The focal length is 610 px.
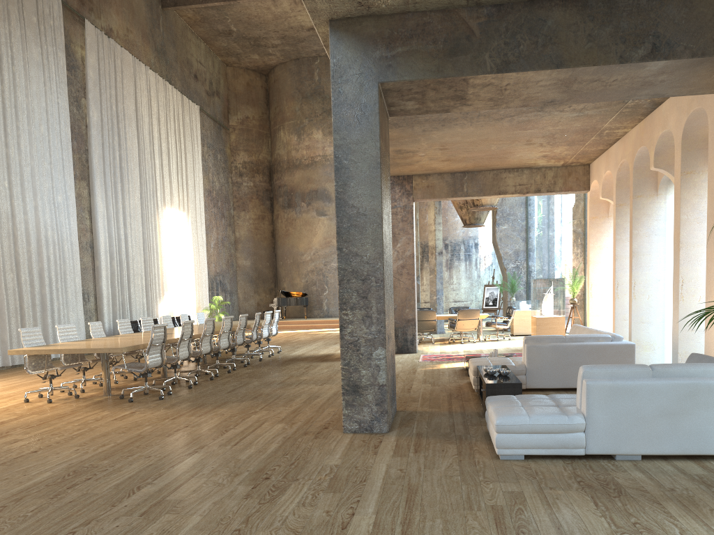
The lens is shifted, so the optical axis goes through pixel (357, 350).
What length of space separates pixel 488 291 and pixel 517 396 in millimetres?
17427

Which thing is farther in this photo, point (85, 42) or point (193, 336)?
point (85, 42)

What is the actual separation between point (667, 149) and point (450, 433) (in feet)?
19.7

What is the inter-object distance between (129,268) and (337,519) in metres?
15.9

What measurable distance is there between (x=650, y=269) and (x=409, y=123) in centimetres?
459

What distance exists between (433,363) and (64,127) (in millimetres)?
10793

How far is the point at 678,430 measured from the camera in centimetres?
463

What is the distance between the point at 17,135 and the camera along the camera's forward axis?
43.5 ft

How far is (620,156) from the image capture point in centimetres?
1056

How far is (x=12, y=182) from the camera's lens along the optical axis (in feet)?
42.6

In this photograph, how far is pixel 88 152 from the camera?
637 inches

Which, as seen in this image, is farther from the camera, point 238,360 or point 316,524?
point 238,360

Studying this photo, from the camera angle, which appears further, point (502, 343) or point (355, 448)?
point (502, 343)

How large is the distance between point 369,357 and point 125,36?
17066mm

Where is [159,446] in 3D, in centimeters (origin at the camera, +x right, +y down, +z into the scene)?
(-182, 89, 564)

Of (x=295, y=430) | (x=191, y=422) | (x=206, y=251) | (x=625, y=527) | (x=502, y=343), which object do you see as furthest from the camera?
(x=206, y=251)

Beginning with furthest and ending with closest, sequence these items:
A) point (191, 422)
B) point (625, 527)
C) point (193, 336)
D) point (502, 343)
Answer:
point (502, 343)
point (193, 336)
point (191, 422)
point (625, 527)

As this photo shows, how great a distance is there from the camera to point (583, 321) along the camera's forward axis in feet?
55.7

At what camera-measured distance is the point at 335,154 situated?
572 cm

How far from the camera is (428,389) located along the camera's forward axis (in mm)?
8488

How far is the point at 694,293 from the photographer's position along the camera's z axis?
8.07m

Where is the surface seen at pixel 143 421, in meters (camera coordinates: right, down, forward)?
(-2.38, 0.80, 6.84)

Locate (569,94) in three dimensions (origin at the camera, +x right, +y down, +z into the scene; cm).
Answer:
(212, -256, 612)
